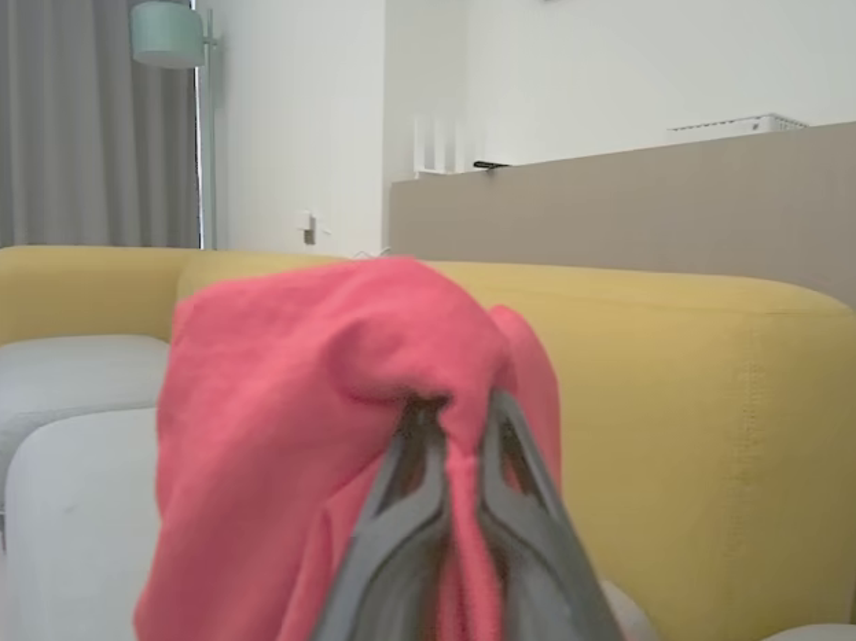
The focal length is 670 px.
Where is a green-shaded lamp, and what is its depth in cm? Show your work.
Location: (166, 30)
Opposite edges: (131, 35), (205, 35)
Apparent size = 205 − 131 = 74 px
Real size ≈ 28.9 cm
Depth = focal length × real size / apparent size = 670 × 28.9 / 74 = 261.7 cm
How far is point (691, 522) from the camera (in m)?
0.724
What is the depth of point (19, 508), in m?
0.964
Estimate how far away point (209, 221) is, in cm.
319.0
